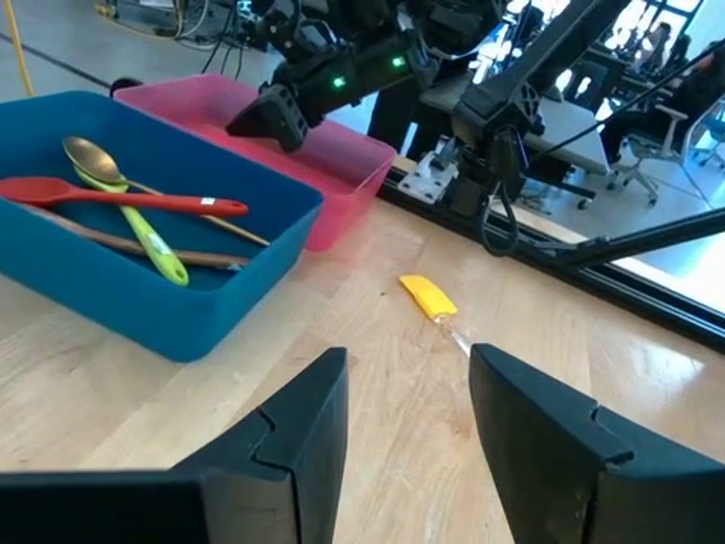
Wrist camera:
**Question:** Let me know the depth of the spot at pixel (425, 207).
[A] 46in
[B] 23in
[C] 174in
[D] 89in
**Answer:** [B] 23in

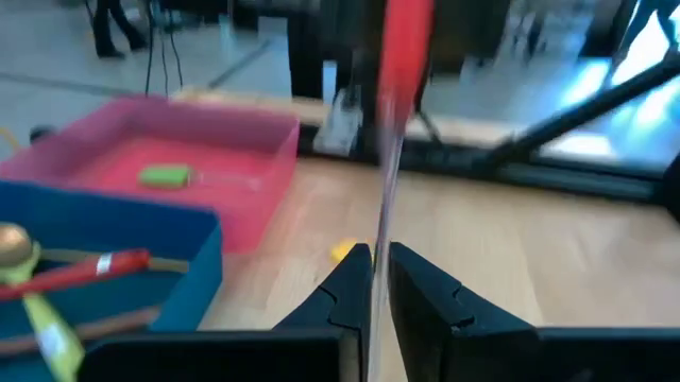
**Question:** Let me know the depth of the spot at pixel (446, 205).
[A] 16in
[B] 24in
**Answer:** [A] 16in

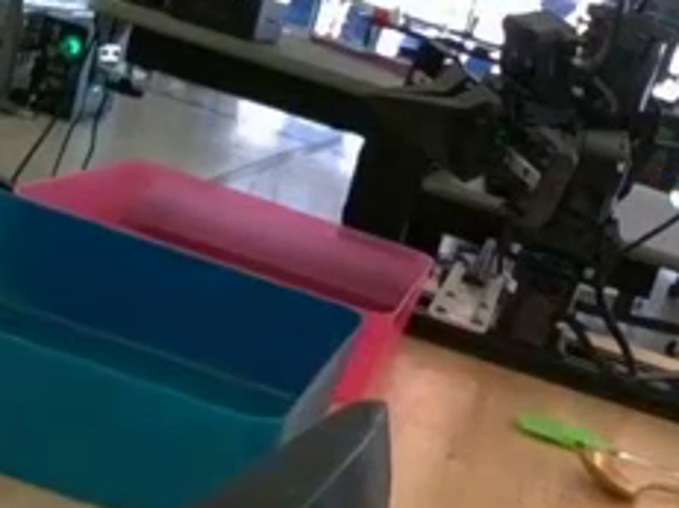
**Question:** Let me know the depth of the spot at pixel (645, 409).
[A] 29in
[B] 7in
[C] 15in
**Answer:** [A] 29in

